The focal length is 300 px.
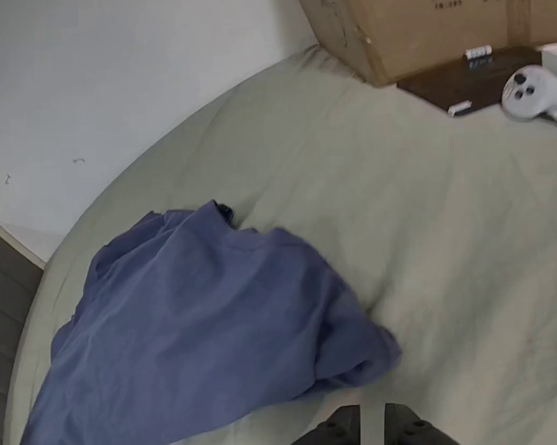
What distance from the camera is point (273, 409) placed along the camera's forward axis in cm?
18.4

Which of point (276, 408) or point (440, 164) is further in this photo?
point (440, 164)

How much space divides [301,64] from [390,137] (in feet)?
1.787

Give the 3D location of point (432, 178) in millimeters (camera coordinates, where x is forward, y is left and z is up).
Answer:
(244, -132, 43)

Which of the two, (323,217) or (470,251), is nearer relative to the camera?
(470,251)

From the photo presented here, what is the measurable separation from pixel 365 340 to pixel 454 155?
197 mm

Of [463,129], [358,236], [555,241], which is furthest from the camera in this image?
[463,129]

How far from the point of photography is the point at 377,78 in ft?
1.419

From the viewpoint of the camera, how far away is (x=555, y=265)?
136 mm

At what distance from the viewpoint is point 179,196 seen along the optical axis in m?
0.515

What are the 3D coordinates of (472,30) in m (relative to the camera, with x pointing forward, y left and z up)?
(0.362, -0.270, 0.329)

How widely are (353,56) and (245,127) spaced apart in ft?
0.770

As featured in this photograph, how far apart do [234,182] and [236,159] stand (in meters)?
0.071

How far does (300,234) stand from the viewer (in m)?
0.282

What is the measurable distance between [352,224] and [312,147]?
0.535 ft

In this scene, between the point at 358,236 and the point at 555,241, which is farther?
the point at 358,236

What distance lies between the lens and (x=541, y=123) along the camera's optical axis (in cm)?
22.3

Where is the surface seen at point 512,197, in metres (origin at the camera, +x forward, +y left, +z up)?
(0.187, -0.177, 0.028)

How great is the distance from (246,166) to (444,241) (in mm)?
314

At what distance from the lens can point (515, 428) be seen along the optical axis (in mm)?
94

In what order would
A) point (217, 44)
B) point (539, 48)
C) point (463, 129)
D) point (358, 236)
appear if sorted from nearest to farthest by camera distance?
point (358, 236)
point (463, 129)
point (539, 48)
point (217, 44)

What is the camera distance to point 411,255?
0.666 feet

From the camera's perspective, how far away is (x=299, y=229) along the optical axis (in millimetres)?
288
